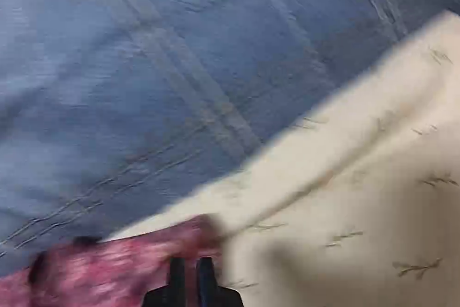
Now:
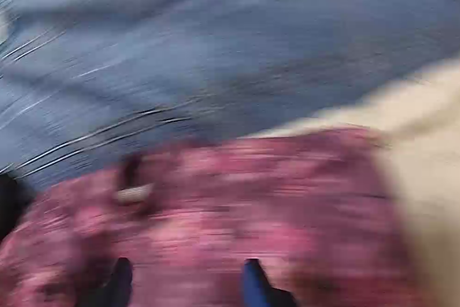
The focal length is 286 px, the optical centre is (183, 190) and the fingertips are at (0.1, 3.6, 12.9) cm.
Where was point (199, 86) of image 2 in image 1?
[66, 191]
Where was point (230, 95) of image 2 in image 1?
[93, 195]
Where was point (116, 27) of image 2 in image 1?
out of view
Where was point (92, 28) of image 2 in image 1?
out of view
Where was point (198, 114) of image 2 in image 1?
[74, 217]
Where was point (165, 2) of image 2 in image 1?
[15, 112]
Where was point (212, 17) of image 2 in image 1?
[53, 122]
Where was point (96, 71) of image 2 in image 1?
out of view
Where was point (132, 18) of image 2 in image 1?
out of view
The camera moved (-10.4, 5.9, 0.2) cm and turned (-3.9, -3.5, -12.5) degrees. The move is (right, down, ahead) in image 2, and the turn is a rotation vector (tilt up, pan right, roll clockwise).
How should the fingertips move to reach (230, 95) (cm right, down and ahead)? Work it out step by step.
Same point in image 1: (93, 195)
Lens distortion: small
With the camera's turn undone = (93, 195) rotated by (3.9, 3.5, 12.5) degrees = (115, 158)
Parallax in x = 115 - 230 = -115 px
Pixels from centre = 115 - 183 = -68 px
Depth = (focal length * move right - pixels from centre * move ahead) / parallax = (286 * (-10.4) - (-68) * 0.2) / (-115) = (-2974.4 - (-13.6)) / (-115) = -2960.8 / (-115) = 25.7 cm
Right of the camera ~ 4.4 cm
Down from the camera ~ -9.0 cm
From the fingertips = (right, down, depth) - fingertips = (4.4, -9.0, 25.7) - (0.1, 3.6, 12.9) = (4.3, -12.6, 12.8) cm
Would closing now pinch that exact spot? no
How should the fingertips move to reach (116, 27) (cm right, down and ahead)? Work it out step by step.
Same point in image 1: out of view, so can't triangulate
Estimated depth ~ 24.5 cm
Right of the camera ~ -6.7 cm
Down from the camera ~ -16.2 cm
From the fingertips = (right, down, depth) - fingertips = (-6.7, -16.2, 24.5) - (0.1, 3.6, 12.9) = (-6.8, -19.8, 11.6) cm
Would closing now pinch that exact spot? no
